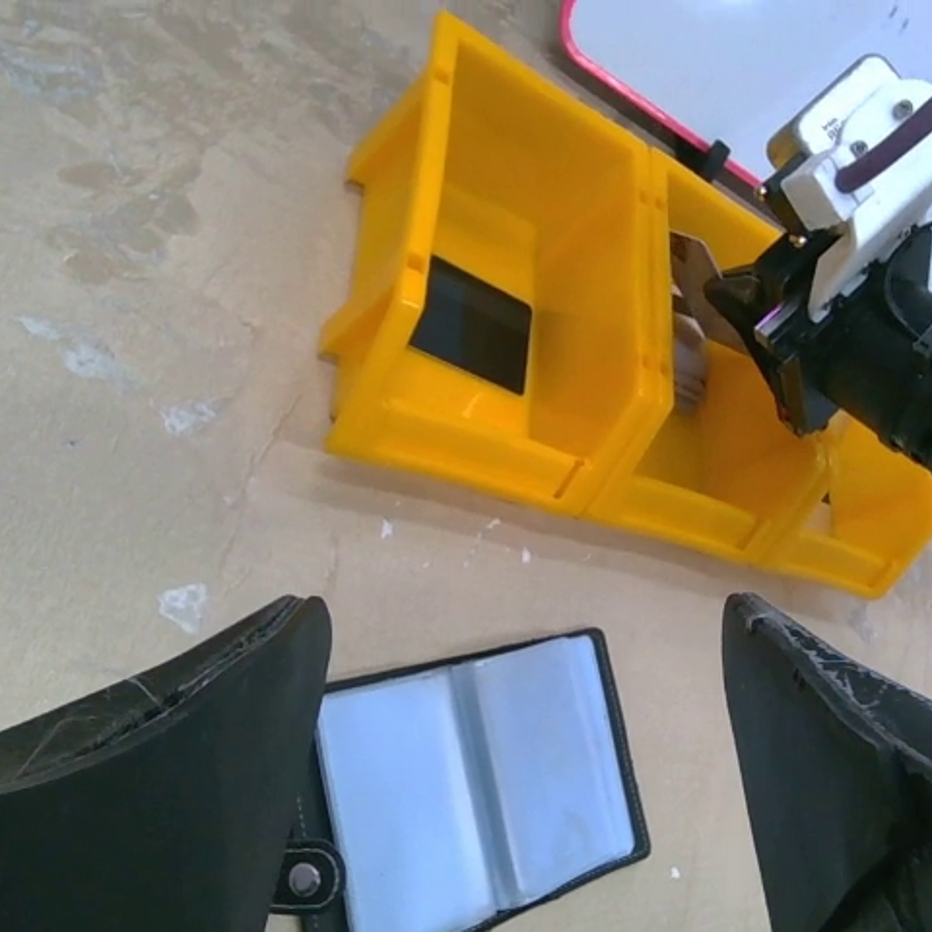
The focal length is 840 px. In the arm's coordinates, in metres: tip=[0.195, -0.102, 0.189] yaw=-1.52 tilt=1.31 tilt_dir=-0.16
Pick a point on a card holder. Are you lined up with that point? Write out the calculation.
Card holder: pixel (470, 810)
Spot straight below the gripper: (205, 718)
Offset right in the image ≈ 0.103 m
Offset up in the image ≈ -0.027 m
Image right, in the arm's axes = (cos(yaw), sin(yaw)) = (cos(-1.52), sin(-1.52)) = (0.051, -0.999)
Image up, in the arm's axes = (-sin(yaw), cos(yaw)) = (0.999, 0.051)
Move = offset right × image right + offset up × image up = 0.103 × (0.051, -0.999) + (-0.027) × (0.999, 0.051) = (-0.022, -0.104) m
Goal = tip + move = (0.195, -0.102) + (-0.022, -0.104) = (0.173, -0.206) m
Distance to move = √((-0.022)² + (-0.104)²) = 0.106 m
Lined up (within 0.02 m)? 0.106 ≥ 0.02, so no
